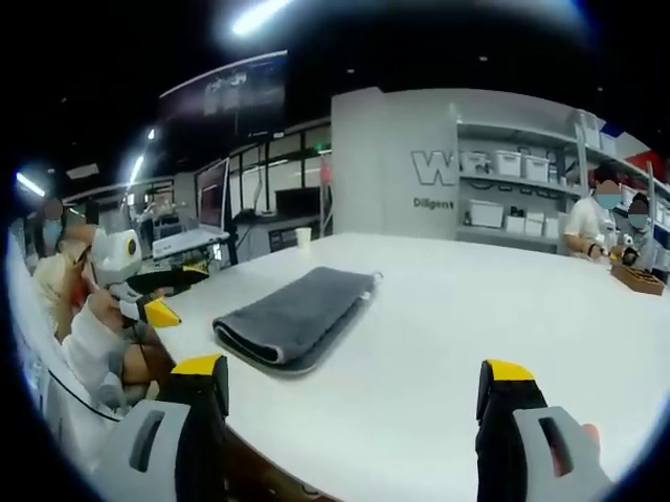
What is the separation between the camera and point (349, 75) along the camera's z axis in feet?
7.234

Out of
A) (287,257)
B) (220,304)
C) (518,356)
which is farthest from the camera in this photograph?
(287,257)

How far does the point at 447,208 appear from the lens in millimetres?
2542

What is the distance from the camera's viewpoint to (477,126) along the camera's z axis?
1638mm

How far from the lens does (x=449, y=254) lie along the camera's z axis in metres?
0.840

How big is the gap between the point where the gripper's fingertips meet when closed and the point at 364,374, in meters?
0.165

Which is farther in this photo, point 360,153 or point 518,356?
point 360,153

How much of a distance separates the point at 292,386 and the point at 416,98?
10.718ft

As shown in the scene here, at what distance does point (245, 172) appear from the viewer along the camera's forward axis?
175.45 inches

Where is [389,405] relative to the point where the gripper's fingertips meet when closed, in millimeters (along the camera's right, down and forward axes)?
(38, 109, 82)

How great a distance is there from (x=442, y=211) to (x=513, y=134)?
1.382m

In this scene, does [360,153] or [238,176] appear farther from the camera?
[238,176]

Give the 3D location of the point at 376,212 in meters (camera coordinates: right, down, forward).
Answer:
(0.395, -0.640, 2.892)

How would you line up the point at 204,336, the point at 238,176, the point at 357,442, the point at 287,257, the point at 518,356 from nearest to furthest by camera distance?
the point at 357,442 < the point at 518,356 < the point at 204,336 < the point at 287,257 < the point at 238,176

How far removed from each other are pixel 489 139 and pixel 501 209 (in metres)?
0.945

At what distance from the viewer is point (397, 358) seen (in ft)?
0.957

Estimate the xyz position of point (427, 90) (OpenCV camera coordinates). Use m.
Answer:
(1.087, -2.294, 2.172)

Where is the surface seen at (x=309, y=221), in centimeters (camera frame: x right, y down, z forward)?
(-48.1, -51.1, 279.9)

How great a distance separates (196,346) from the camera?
294 mm

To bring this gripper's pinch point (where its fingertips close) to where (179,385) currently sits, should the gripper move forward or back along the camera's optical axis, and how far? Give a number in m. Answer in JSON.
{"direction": "back", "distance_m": 0.065}

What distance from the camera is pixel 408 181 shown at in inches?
105.43

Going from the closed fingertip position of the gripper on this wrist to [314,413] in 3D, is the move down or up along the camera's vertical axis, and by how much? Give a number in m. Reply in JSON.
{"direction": "down", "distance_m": 0.114}

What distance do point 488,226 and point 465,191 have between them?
57.6cm

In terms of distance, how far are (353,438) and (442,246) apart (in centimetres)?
98.0

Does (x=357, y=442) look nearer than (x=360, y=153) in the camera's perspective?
Yes

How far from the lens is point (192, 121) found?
20.25 inches

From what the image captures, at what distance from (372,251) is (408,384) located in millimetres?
694
